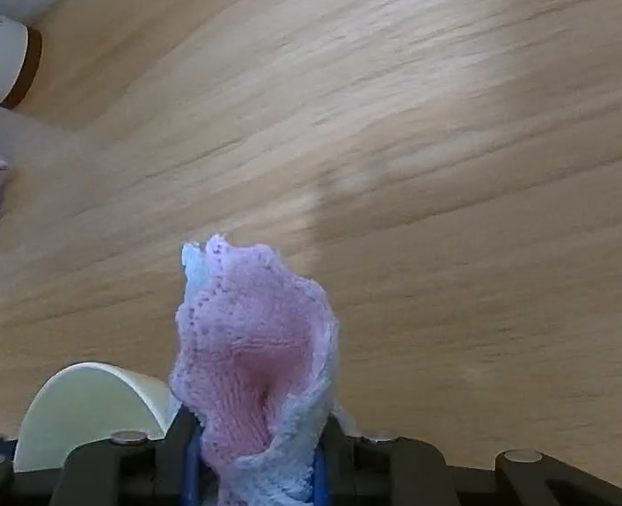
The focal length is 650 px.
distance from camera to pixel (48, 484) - 8.6 centimetres
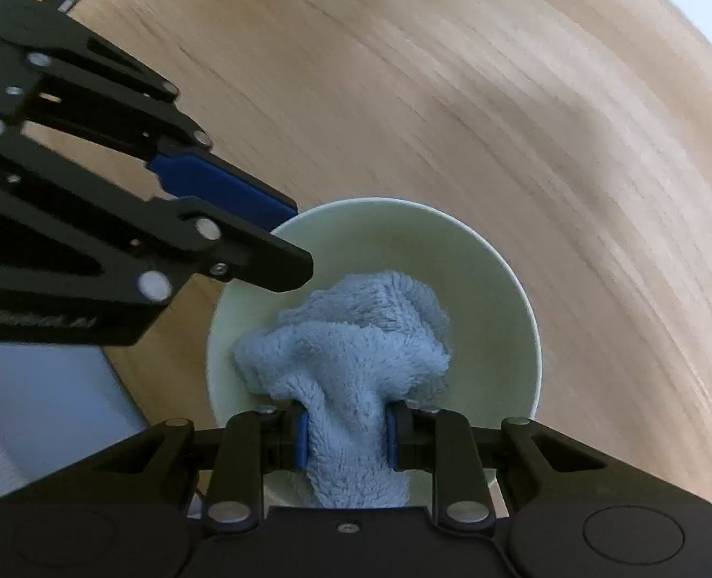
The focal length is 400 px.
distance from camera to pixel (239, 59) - 21.1 centimetres
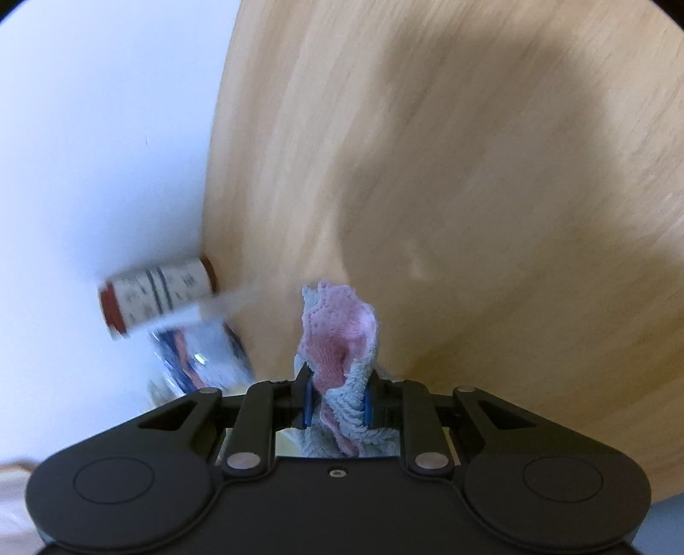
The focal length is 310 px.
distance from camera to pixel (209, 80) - 27.6 centimetres
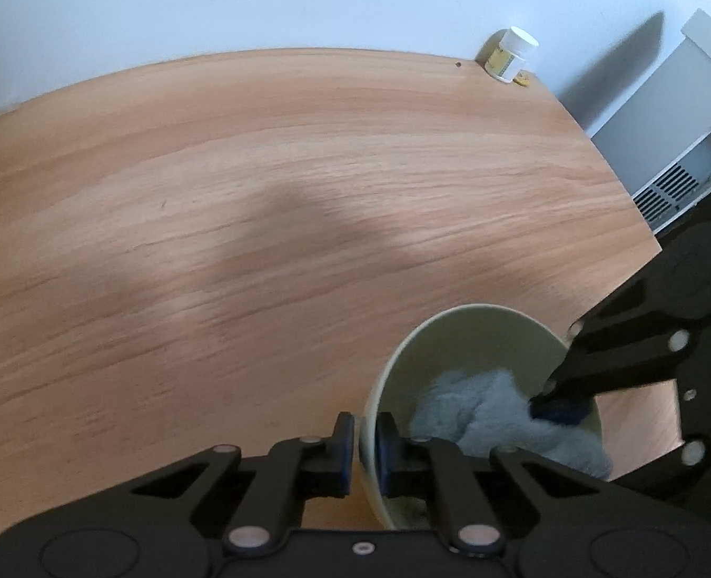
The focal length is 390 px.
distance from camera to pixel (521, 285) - 26.5 centimetres
